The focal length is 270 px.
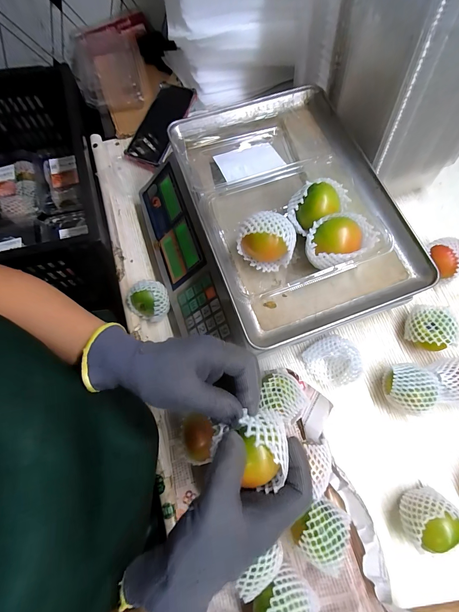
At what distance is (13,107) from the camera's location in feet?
2.043

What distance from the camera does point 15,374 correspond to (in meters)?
0.203

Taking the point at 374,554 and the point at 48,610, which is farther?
the point at 374,554

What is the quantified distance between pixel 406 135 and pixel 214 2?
1.296 feet

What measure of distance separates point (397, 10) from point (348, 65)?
0.247ft

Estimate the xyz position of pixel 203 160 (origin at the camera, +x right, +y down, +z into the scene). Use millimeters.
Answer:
(-34, -199, 381)

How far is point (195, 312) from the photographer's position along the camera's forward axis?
1.237 ft

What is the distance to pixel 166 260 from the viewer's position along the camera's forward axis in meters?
0.430

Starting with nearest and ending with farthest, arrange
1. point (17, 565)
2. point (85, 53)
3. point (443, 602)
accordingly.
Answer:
point (17, 565)
point (443, 602)
point (85, 53)

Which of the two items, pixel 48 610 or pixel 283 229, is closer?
pixel 48 610

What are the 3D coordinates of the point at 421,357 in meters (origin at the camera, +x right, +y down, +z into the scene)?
(0.287, 0.078, 0.391)

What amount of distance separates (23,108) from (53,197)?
0.189 meters

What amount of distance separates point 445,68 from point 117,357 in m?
0.441

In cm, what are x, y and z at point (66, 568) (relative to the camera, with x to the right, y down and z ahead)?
(-10.2, 16.5, 17.4)

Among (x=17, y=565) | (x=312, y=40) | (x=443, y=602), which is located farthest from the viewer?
(x=312, y=40)

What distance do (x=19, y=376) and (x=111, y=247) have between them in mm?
303

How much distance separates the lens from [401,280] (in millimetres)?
312

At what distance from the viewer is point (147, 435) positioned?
0.295 metres

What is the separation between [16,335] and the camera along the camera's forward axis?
0.226m

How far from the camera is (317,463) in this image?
314 millimetres

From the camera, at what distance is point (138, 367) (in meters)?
0.236

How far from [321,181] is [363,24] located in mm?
213

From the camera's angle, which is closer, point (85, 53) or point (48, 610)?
point (48, 610)
